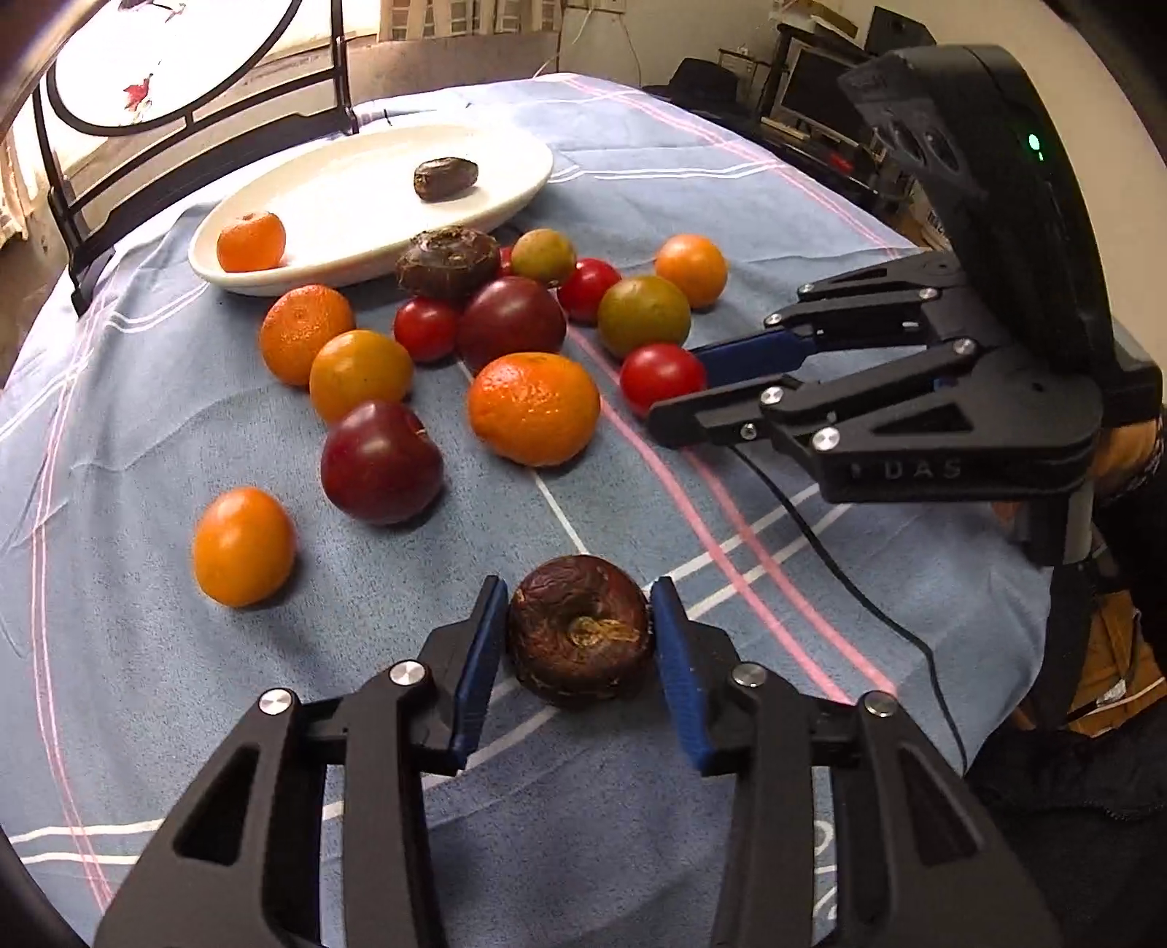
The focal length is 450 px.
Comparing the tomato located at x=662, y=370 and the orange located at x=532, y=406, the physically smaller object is the tomato.
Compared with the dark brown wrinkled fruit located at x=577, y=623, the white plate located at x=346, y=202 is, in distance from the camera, farther.
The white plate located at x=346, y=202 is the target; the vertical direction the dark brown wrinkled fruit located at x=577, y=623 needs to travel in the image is up.
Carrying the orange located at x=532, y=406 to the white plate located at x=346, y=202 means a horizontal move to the left in the frame.
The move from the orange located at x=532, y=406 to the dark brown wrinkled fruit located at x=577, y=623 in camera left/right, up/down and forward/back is 1.3 cm right, 5.8 cm down and 2.2 cm back.
